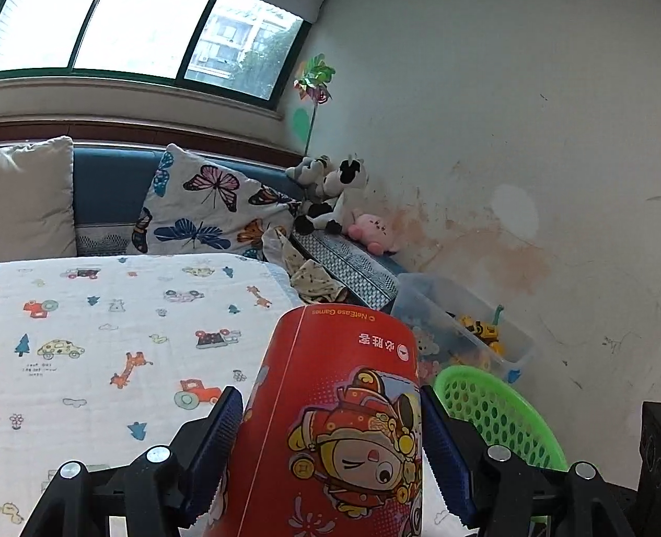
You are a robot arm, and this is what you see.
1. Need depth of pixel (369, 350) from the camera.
101 mm
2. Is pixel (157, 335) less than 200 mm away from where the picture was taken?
no
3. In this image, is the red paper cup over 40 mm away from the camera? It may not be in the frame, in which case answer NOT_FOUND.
yes
